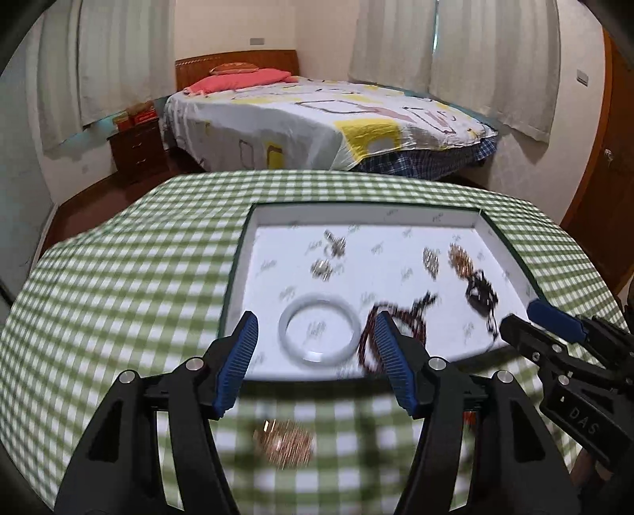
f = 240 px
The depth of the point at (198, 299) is 0.22 metres.
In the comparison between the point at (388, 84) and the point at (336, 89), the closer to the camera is the point at (336, 89).
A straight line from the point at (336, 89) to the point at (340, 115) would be 0.88 metres long.
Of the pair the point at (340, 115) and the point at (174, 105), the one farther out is the point at (174, 105).
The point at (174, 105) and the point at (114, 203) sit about 0.88 metres from each other.
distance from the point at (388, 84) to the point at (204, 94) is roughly 1.42 metres
